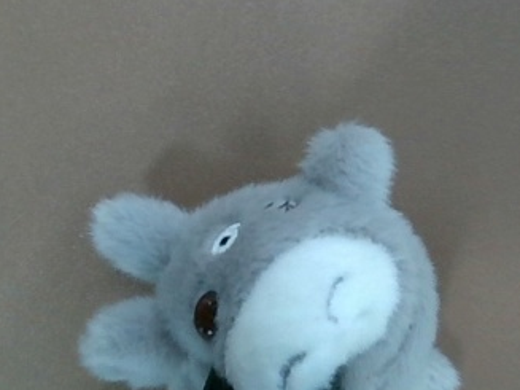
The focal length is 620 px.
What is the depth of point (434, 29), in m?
0.19
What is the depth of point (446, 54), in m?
0.20
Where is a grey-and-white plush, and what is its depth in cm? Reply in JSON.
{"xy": [283, 301], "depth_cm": 12.3}
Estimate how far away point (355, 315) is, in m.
0.13
